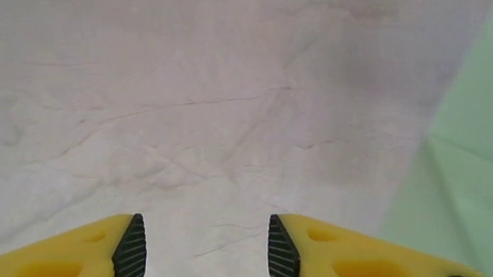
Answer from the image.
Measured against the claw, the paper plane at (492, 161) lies right.
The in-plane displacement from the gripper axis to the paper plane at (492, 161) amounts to 16.3 cm to the right and 7.3 cm down.
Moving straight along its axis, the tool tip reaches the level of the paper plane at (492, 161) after 12.0 cm.
